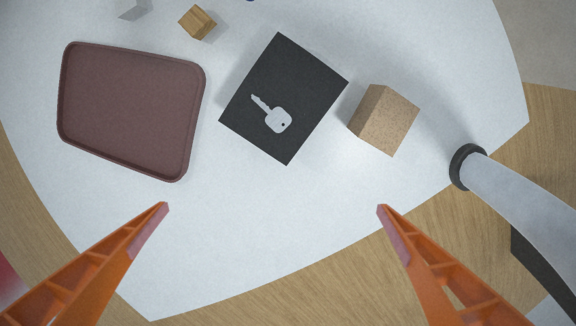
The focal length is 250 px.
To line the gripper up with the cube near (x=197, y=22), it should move 11.7 centimeters left and 13.8 centimeters up.
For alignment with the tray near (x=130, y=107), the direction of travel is left.
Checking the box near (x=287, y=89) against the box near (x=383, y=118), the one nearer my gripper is the box near (x=287, y=89).
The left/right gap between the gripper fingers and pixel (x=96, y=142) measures 35.6 centimeters left.
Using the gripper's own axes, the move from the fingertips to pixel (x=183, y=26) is 13.8 centimeters left, 13.5 centimeters up and 23.6 centimeters forward.
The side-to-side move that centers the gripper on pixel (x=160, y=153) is 20.9 centimeters left.
